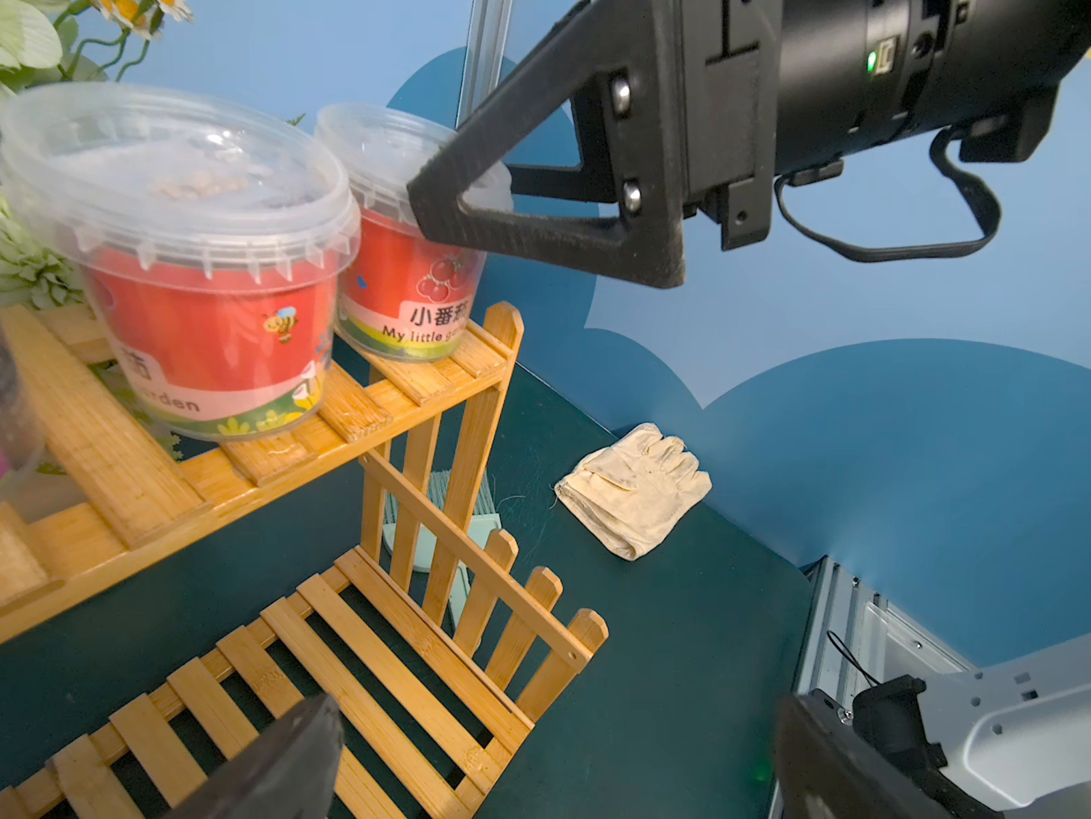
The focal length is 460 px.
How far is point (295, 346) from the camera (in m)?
0.13
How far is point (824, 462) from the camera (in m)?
0.58
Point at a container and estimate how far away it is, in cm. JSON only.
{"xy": [198, 211], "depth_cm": 10.2}
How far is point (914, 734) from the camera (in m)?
0.33
